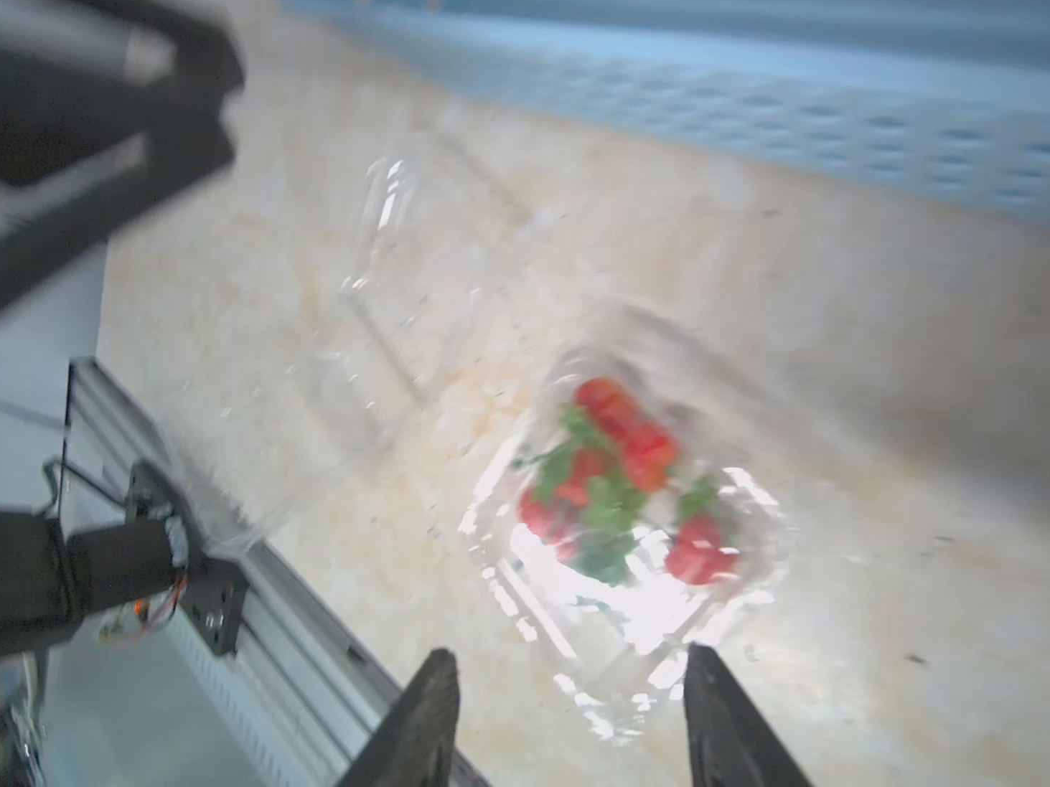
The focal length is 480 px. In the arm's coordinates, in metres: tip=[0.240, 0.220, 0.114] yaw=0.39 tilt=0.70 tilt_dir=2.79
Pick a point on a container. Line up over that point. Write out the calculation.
Container: pixel (627, 540)
Spot straight below the gripper: (719, 518)
Gap right in the picture ≈ -0.037 m
Gap up in the picture ≈ -0.014 m
Picture right, in the arm's axes = (cos(yaw), sin(yaw)) = (cos(0.39), sin(0.39)) = (0.925, 0.380)
Picture up, in the arm's axes = (-sin(yaw), cos(yaw)) = (-0.380, 0.925)
Move = gap right * picture right + gap up * picture up = -0.037 * (0.925, 0.380) + (-0.014) * (-0.380, 0.925) = (-0.029, -0.027) m
Target = tip + move = (0.240, 0.220) + (-0.029, -0.027) = (0.211, 0.193) m
Distance to move = sqrt((-0.029)^2 + (-0.027)^2) = 0.040 m
Lined up before the move (within 0.02 m)? 0.040 >= 0.02, so no
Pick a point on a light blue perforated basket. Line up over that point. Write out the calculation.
Light blue perforated basket: pixel (1029, 26)
Spot straight below the gripper: (719, 518)
Gap right in the picture ≈ 0.082 m
Gap up in the picture ≈ 0.140 m
Picture right, in the arm's axes = (cos(yaw), sin(yaw)) = (cos(0.39), sin(0.39)) = (0.925, 0.380)
Picture up, in the arm's axes = (-sin(yaw), cos(yaw)) = (-0.380, 0.925)
Move = gap right * picture right + gap up * picture up = 0.082 * (0.925, 0.380) + 0.140 * (-0.380, 0.925) = (0.023, 0.161) m
Target = tip + move = (0.240, 0.220) + (0.023, 0.161) = (0.263, 0.381) m
Distance to move = sqrt(0.023^2 + 0.161^2) = 0.163 m
Lined up before the move (within 0.02 m)? 0.163 >= 0.02, so no
